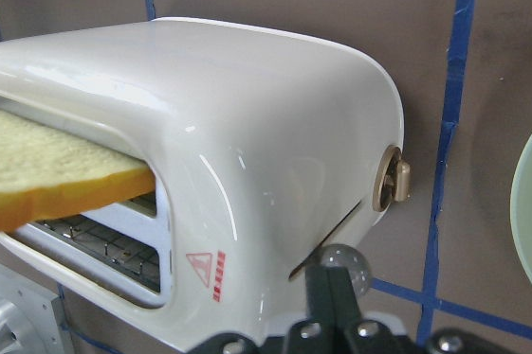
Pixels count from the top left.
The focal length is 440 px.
Roughly how long would you say the round dial is? -> Estimated 3.6 centimetres.
